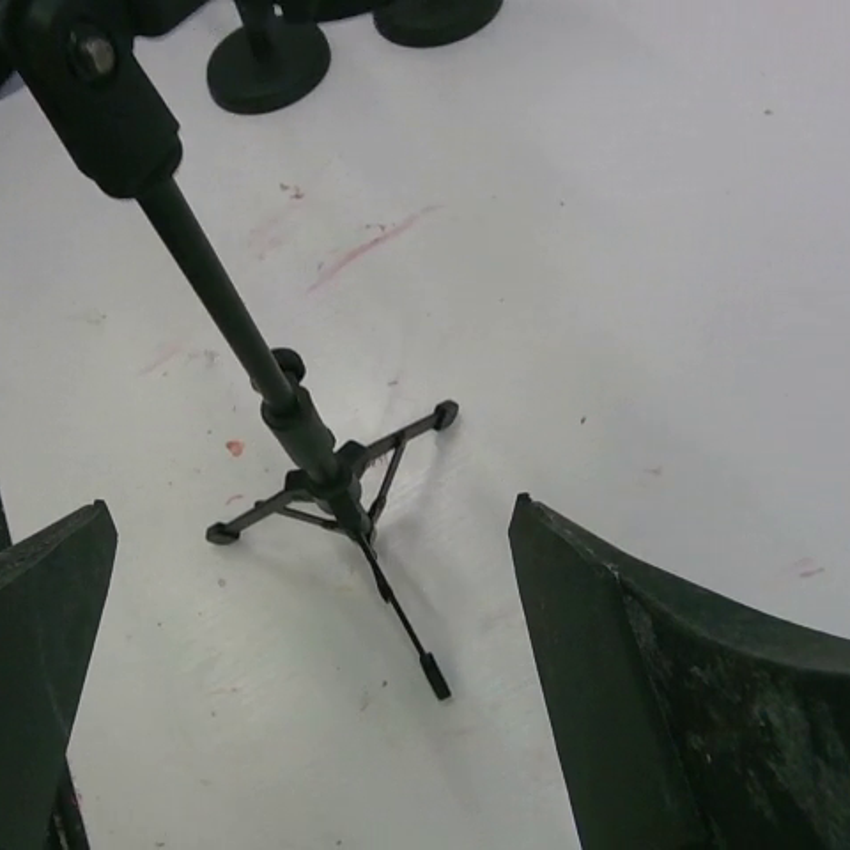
the tripod at (x=69, y=45) separation from fingertips: 4 in
